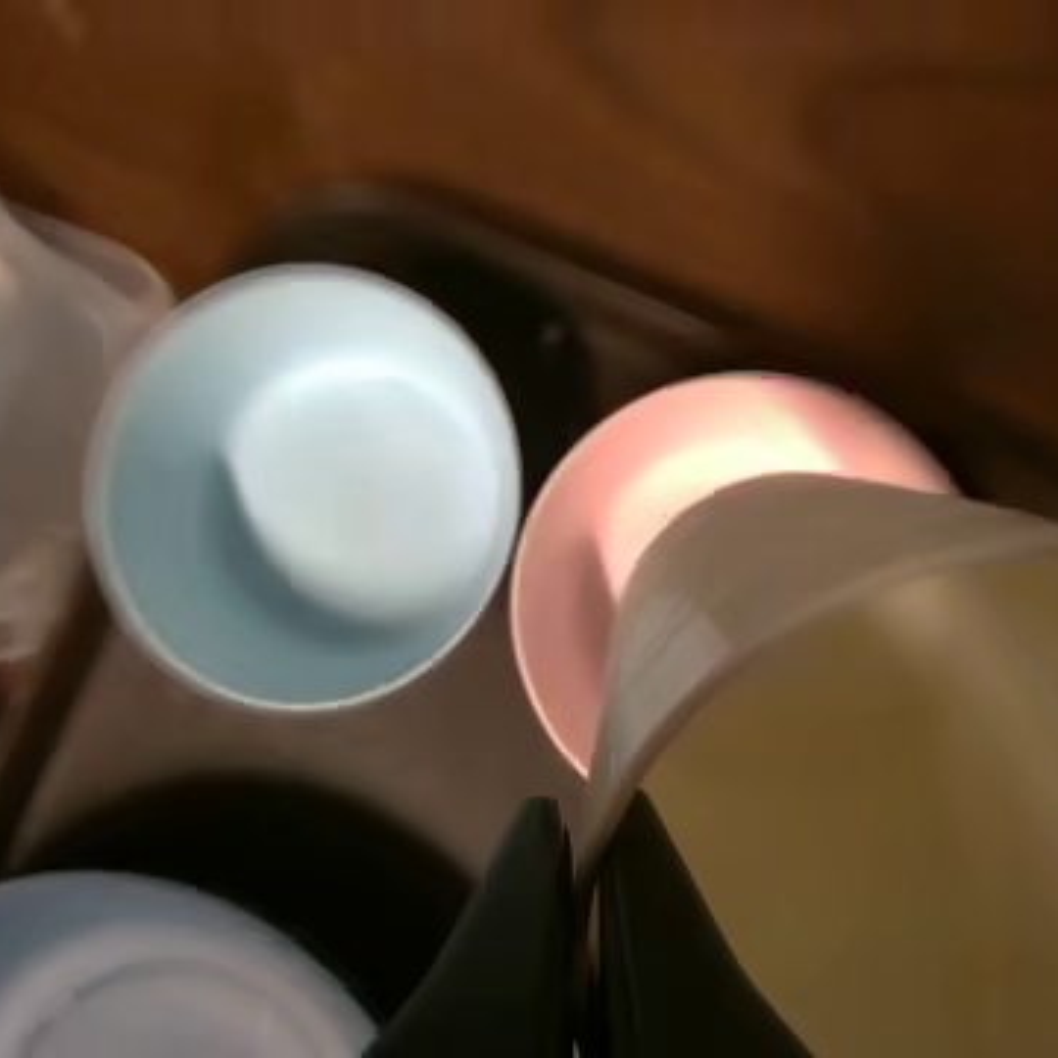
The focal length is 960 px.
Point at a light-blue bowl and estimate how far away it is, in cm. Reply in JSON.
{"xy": [301, 515], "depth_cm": 30.6}
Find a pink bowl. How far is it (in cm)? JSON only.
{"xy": [721, 430], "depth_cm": 26.5}
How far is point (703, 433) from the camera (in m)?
0.265
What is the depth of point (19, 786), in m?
0.307
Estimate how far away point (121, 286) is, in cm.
31.4
